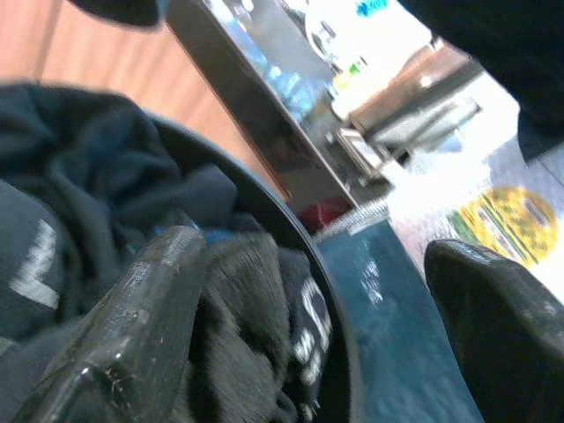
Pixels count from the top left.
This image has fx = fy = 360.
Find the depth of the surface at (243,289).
125 millimeters
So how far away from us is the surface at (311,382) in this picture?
206 millimeters
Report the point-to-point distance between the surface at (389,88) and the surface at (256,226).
388 millimeters
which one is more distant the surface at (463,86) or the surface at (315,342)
the surface at (463,86)
